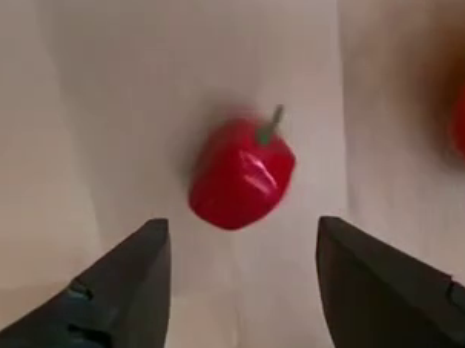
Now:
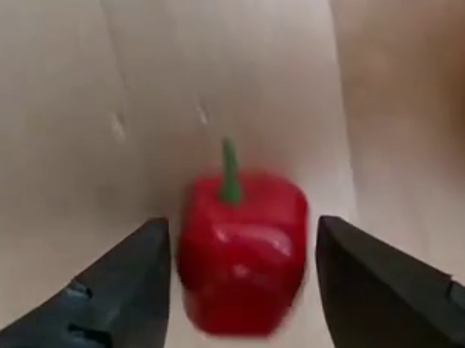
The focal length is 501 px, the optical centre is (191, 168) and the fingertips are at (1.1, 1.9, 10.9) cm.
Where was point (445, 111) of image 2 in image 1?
[411, 101]
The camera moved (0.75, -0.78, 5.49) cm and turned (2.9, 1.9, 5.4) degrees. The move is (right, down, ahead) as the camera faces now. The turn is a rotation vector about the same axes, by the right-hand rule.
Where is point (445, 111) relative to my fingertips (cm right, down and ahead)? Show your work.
Match in image 1: (411, 101)
Lens distortion: small
With the camera's turn undone = (411, 101) rotated by (-2.9, -1.9, -5.4) degrees = (384, 108)
Parallax in x = 384 - 445 = -61 px
Pixels from centre = 384 - 191 = 193 px
Depth = (focal length · move right - pixels from centre · move ahead) / parallax = (501 · 0.75 - 193 · 5.49) / (-61) = (375.75 - 1059.57) / (-61) = -683.82 / (-61) = 11.2 cm
Right of the camera = (x - centre x) · depth / focal length = (445 - 191) · 11.2 / 501 = 5.7 cm
Down from the camera = (y - centre y) · depth / focal length = (111 - 168) · 11.2 / 501 = -1.3 cm
Offset = (right, down, depth) - fingertips = (5.7, -1.3, 11.2) - (1.1, 1.9, 10.9) = (4.6, -3.2, 0.3) cm
Is that point where the fingertips would close? no
